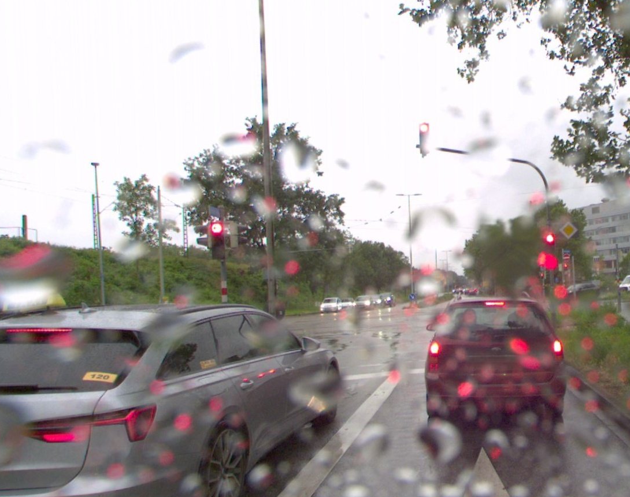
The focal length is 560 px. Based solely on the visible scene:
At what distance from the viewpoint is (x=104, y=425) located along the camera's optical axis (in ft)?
10.7

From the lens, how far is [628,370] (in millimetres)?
7286

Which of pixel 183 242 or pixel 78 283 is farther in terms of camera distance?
pixel 183 242

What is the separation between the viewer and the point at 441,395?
19.5ft

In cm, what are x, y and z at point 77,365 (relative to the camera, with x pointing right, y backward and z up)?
(-122, -346, -64)

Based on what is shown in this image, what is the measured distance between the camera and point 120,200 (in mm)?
51329

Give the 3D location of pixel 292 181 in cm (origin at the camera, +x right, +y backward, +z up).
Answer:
(-186, -7202, 796)

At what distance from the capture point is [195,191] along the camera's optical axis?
2605 inches

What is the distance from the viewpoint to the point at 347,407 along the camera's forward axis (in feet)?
24.0

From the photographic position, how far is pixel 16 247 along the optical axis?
46.2 m

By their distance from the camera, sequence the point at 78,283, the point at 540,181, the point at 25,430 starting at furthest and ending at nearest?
the point at 78,283
the point at 540,181
the point at 25,430

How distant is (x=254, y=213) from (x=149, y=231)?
52.0ft

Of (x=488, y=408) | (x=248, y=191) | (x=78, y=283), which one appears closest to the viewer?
(x=488, y=408)

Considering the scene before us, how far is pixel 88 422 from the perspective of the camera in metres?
3.30

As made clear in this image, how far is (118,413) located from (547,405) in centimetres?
442

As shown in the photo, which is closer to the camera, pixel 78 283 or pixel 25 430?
pixel 25 430

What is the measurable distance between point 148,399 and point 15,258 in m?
42.3

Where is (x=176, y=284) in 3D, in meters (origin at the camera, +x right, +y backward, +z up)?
(-11.44, -55.23, -3.32)

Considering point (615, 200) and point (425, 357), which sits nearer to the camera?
point (425, 357)

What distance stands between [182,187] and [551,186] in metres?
57.1

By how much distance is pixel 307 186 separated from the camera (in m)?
72.0

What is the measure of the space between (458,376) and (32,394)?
3.96 metres

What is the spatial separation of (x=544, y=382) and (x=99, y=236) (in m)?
37.7
